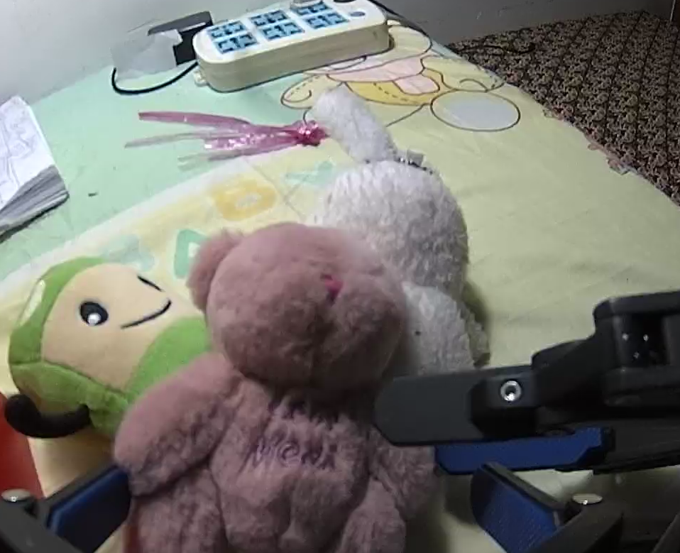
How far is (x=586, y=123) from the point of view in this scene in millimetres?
586

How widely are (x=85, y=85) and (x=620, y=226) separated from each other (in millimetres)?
495

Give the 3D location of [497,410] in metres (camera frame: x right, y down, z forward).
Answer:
(0.037, 0.030, 0.116)

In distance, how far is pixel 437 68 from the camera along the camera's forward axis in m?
0.420

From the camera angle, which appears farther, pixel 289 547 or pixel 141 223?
pixel 141 223

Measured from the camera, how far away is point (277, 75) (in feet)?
1.392

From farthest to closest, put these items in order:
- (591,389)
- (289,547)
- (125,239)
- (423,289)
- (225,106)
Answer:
1. (225,106)
2. (125,239)
3. (423,289)
4. (289,547)
5. (591,389)

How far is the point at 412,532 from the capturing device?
0.182 metres

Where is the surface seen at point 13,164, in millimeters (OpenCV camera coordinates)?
(-255, -96, 355)

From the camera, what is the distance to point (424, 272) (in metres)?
0.197

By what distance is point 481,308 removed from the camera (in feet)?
0.835

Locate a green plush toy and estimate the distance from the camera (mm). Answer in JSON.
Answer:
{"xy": [100, 349], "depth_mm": 174}

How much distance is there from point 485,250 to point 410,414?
0.167 meters

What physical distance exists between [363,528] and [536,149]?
289 millimetres

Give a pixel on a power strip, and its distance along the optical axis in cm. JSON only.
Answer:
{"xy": [292, 40], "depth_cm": 41.0}

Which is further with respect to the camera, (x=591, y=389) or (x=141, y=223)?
(x=141, y=223)

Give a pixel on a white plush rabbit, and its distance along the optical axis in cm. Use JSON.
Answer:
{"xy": [405, 221], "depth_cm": 19.7}

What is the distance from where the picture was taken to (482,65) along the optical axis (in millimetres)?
683

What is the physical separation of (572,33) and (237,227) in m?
0.760

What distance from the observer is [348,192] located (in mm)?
206

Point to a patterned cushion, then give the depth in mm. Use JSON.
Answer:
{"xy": [646, 94], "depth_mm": 642}

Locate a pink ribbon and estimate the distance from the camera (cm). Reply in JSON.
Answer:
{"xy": [235, 136], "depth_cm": 36.9}

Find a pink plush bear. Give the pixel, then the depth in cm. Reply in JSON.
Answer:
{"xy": [284, 406], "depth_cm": 14.1}
